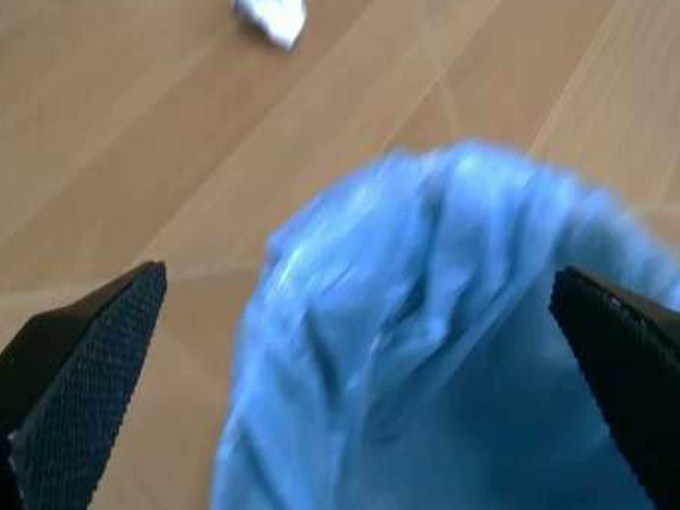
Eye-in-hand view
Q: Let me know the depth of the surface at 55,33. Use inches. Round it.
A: 30
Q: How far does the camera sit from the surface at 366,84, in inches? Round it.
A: 28
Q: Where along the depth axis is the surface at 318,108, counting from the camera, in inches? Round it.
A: 27
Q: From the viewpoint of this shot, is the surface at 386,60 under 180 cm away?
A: Yes
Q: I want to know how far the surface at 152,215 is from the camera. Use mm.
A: 592
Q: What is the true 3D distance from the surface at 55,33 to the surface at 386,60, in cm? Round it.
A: 53
